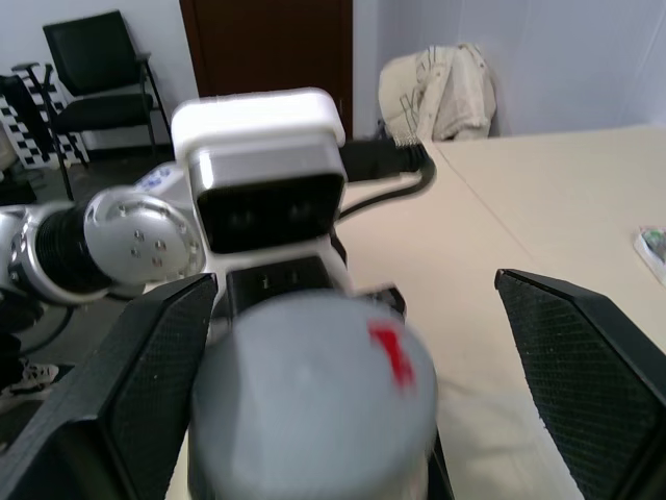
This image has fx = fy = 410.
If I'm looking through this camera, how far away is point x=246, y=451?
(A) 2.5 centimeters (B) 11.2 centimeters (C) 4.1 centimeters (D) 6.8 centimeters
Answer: (D)
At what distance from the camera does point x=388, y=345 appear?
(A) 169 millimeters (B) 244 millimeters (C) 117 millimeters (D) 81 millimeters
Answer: (D)
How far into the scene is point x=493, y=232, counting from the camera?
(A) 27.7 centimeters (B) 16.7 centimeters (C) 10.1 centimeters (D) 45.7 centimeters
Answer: (D)
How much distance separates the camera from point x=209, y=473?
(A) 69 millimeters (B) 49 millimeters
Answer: (A)
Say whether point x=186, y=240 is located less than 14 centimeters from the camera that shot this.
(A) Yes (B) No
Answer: (B)
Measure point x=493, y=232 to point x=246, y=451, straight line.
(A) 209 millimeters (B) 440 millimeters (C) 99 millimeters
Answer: (B)
